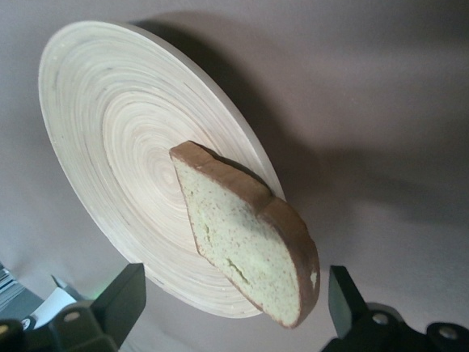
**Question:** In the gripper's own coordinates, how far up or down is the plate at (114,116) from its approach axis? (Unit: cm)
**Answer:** 8.4 up

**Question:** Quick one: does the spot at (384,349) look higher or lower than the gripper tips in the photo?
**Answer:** lower

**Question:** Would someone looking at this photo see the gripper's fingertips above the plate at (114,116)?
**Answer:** no

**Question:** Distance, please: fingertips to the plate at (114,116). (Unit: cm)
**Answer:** 21.6

